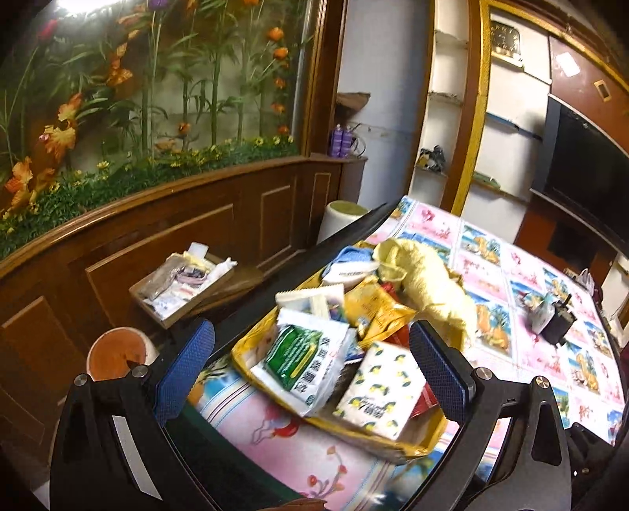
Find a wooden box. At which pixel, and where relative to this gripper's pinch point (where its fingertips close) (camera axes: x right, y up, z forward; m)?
(185, 283), offset (-0.374, -0.044, 0.517)

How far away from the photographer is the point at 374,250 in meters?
0.36

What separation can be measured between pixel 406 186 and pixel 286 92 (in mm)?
940

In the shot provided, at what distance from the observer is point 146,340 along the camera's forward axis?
1.963 ft

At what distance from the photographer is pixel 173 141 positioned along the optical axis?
718 millimetres

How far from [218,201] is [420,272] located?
2.893ft

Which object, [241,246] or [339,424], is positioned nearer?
[339,424]

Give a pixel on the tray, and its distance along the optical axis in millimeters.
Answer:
(374, 448), 137 millimeters

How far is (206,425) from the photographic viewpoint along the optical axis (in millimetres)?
153

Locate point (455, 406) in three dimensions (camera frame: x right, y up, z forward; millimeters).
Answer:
(49, -51, 60)

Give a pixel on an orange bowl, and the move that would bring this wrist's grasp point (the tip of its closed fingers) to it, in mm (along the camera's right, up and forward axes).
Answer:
(118, 350), offset (-607, -259, 409)

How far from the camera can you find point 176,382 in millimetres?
68

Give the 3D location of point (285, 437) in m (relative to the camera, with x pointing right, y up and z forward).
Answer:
(-0.021, -0.147, 0.157)

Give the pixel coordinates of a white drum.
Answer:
(342, 220)

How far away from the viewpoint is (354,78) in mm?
1482

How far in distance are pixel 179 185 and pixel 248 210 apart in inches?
16.22

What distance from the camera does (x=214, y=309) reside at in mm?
693

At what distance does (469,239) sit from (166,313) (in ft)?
2.66

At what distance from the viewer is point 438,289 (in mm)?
234

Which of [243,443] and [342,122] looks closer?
[243,443]

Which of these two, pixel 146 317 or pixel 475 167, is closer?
pixel 146 317
